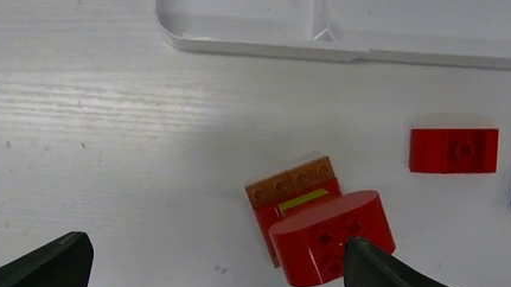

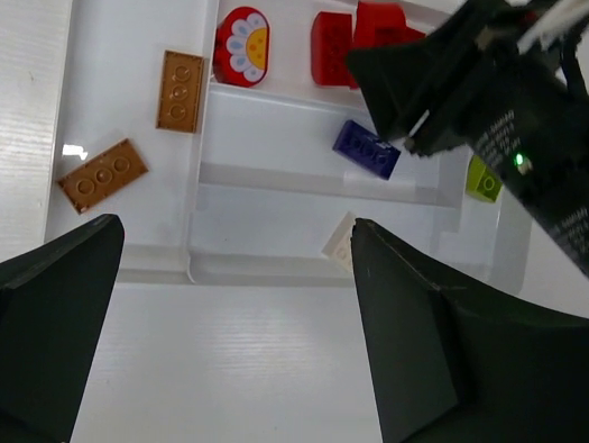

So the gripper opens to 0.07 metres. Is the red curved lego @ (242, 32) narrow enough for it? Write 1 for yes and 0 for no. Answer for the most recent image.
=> 1
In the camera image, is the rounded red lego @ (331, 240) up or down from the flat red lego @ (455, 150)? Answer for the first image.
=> down
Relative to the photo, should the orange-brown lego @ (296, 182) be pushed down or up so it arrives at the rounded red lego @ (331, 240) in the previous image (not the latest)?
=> down
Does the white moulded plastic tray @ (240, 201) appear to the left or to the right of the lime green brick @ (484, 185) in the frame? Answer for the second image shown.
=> left
